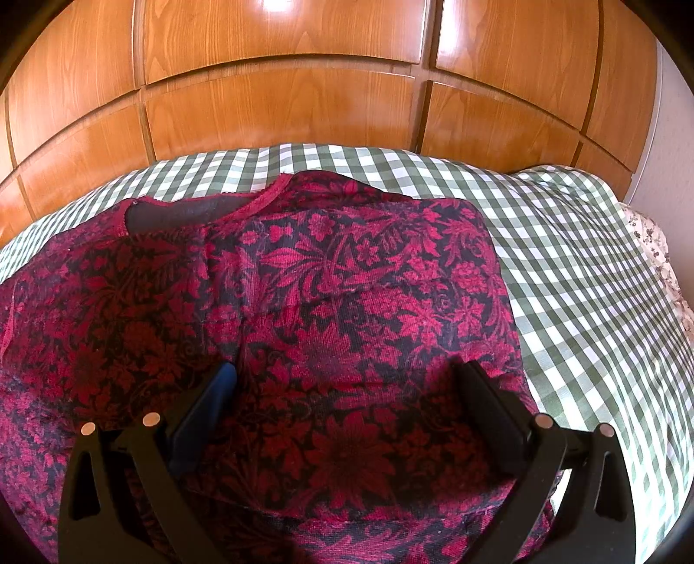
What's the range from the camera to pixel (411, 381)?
about 10.6 cm
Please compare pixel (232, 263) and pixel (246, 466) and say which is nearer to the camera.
pixel (246, 466)
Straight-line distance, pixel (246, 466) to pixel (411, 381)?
about 7.4 cm
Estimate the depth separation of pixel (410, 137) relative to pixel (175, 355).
about 24.2 cm
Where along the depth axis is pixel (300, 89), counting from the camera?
about 27.0 cm
